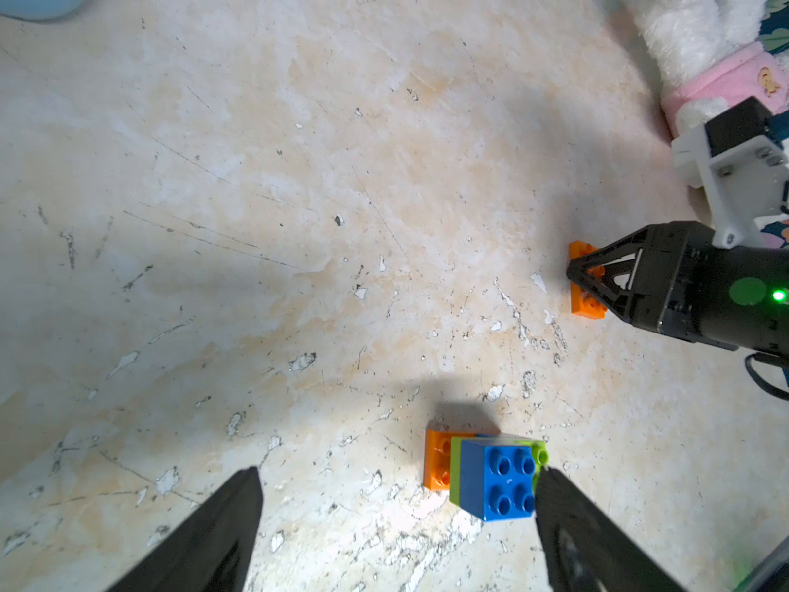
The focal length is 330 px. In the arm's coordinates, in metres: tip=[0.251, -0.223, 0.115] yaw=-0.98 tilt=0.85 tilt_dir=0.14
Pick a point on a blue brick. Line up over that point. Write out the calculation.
Blue brick: pixel (496, 469)
Going straight down, the gripper lands at: (320, 443)
Error right in the image ≈ 0.070 m
Error up in the image ≈ -0.009 m
Image right, in the arm's axes = (cos(yaw), sin(yaw)) = (cos(-0.98), sin(-0.98)) = (0.557, -0.830)
Image up, in the arm's axes = (-sin(yaw), cos(yaw)) = (0.830, 0.557)
Move = error right × image right + error up × image up = 0.070 × (0.557, -0.830) + (-0.009) × (0.830, 0.557) = (0.032, -0.063) m
Target = tip + move = (0.251, -0.223) + (0.032, -0.063) = (0.283, -0.286) m
Distance to move = √(0.032² + (-0.063)²) = 0.071 m
Lined up before moving (within 0.02 m)? 0.071 ≥ 0.02, so no
